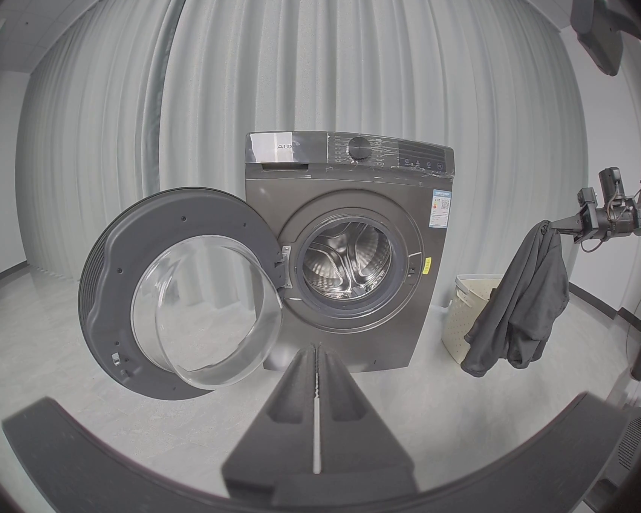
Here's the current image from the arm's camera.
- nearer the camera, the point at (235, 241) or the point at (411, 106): the point at (235, 241)
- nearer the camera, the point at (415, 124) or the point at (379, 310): the point at (379, 310)
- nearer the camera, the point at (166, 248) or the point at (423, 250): the point at (166, 248)
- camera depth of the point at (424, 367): 74.8cm
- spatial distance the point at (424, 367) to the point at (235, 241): 90.2cm
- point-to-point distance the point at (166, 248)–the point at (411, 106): 114.6cm
